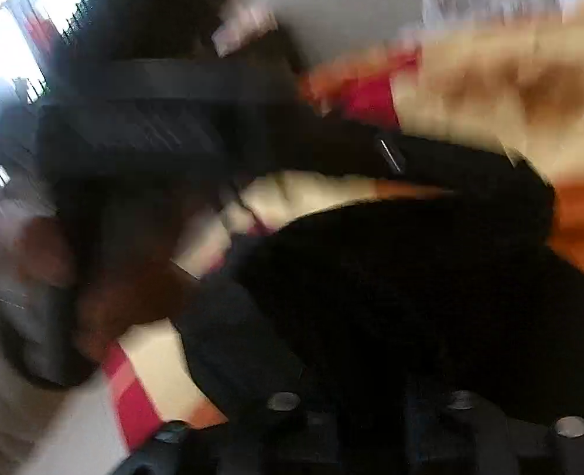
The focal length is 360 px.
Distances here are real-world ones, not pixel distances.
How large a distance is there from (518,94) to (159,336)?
423 millimetres

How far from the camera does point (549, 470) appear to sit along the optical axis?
0.158 feet

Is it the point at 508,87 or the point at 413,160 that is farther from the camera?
the point at 508,87

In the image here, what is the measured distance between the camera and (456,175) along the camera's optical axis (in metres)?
0.089

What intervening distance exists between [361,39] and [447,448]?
1.664m

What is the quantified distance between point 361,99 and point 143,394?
39.9 centimetres

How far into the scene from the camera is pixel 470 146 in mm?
90

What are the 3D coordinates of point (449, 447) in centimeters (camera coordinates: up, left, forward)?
(-4.5, -3.1, 6.2)

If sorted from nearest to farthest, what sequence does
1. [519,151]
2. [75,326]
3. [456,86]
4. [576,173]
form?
[75,326] → [576,173] → [519,151] → [456,86]

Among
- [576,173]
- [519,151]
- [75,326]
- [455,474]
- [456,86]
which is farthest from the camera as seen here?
[456,86]

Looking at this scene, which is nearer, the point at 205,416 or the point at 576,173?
the point at 576,173

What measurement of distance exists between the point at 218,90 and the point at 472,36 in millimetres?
462

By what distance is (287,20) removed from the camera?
64.25 inches

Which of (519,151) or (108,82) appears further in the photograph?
(519,151)

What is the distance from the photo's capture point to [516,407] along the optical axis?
11.0 centimetres

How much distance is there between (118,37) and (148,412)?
0.307 metres

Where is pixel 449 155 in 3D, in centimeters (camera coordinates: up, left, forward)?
(2.2, -4.1, 8.8)

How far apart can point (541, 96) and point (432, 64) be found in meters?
0.202

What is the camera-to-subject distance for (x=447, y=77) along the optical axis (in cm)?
29.9

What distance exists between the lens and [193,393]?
10.69 inches

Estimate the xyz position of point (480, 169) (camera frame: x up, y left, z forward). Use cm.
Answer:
(2.0, -5.2, 9.0)

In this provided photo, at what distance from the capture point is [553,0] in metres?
0.507

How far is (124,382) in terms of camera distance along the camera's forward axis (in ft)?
1.144
